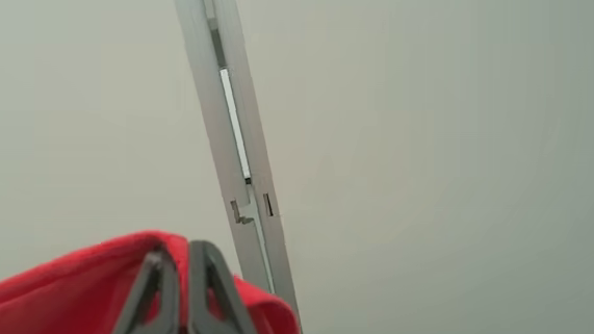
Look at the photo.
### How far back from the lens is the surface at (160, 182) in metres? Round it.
The surface at (160, 182) sits about 0.63 m away.

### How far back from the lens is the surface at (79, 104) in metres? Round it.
The surface at (79, 104) sits about 0.60 m away.

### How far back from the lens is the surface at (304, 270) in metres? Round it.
The surface at (304, 270) sits about 0.66 m away.

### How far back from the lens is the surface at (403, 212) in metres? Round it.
The surface at (403, 212) sits about 0.64 m away.

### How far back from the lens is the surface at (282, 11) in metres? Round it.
The surface at (282, 11) sits about 0.59 m away.

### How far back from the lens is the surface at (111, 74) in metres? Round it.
The surface at (111, 74) sits about 0.59 m away.

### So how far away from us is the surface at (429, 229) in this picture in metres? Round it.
About 0.64 m from the camera.

